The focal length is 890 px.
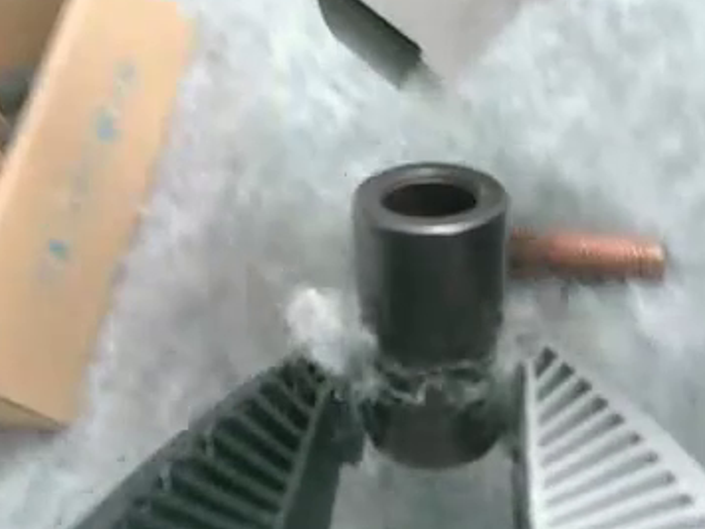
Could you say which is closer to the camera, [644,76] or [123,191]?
[644,76]

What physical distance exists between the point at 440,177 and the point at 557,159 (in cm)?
11.8

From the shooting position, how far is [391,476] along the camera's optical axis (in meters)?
0.215

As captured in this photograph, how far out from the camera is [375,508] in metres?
0.213

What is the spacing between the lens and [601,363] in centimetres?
19.9

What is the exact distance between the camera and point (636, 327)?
0.651 feet

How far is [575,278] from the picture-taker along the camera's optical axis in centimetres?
21.1

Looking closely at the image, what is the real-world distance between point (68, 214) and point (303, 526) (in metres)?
0.191

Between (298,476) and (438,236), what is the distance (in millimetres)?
31

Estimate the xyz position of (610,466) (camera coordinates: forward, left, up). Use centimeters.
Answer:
(9.6, -2.8, -2.2)

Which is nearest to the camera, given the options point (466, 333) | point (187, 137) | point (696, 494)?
point (696, 494)

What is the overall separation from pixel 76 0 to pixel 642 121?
0.582 feet

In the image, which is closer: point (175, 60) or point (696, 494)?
point (696, 494)

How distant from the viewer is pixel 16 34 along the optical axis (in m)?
0.362

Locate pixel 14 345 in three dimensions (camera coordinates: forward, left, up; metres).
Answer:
(0.257, 0.093, -0.022)

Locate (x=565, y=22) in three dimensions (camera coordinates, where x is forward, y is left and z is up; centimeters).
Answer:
(24.6, -6.0, 6.8)

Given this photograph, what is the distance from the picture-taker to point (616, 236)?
0.208 metres

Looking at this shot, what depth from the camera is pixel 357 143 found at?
0.267 meters

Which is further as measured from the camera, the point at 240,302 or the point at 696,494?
the point at 240,302

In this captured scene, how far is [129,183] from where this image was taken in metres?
0.294

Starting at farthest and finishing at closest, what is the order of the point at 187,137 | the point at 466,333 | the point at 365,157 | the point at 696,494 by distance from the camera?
the point at 187,137, the point at 365,157, the point at 466,333, the point at 696,494

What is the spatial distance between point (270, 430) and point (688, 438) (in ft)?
0.354

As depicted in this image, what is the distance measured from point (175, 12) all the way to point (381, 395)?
235 mm
